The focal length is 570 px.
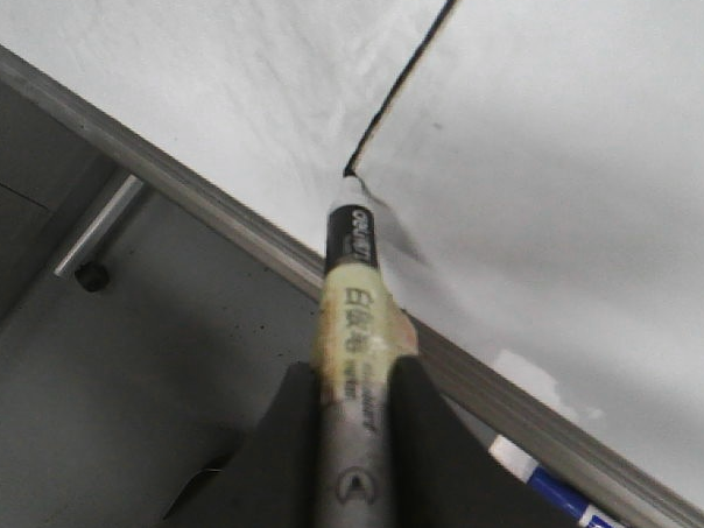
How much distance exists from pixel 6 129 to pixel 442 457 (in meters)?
1.19

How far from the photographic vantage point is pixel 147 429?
1153 mm

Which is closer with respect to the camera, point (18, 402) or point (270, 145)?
point (270, 145)

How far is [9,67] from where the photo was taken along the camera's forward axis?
0.29 m

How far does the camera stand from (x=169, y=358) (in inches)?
46.70

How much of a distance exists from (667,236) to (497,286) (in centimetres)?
5.0

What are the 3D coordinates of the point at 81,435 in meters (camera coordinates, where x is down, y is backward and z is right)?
(0.352, -1.192, -0.558)

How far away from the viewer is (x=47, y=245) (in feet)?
4.22

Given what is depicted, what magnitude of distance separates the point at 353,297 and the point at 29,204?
1.26 m

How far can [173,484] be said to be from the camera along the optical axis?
110.0 cm

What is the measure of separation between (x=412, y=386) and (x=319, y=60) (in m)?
0.12

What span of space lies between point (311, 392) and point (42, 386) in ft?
4.44

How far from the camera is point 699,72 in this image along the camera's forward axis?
0.12 m

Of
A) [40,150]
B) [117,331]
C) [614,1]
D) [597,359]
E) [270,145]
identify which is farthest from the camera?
[117,331]

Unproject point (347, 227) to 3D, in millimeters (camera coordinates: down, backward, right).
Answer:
(-10, -152, -1)

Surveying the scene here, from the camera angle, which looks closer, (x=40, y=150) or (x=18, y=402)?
(x=40, y=150)

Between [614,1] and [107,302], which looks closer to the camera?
[614,1]

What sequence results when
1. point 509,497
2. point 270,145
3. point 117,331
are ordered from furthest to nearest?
point 117,331
point 270,145
point 509,497

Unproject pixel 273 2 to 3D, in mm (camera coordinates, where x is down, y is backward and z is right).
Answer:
(-81, -177, -24)

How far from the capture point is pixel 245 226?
235 millimetres

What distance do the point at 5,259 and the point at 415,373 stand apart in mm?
1358

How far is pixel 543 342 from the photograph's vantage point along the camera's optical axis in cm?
17.6

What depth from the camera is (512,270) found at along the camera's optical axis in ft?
0.56
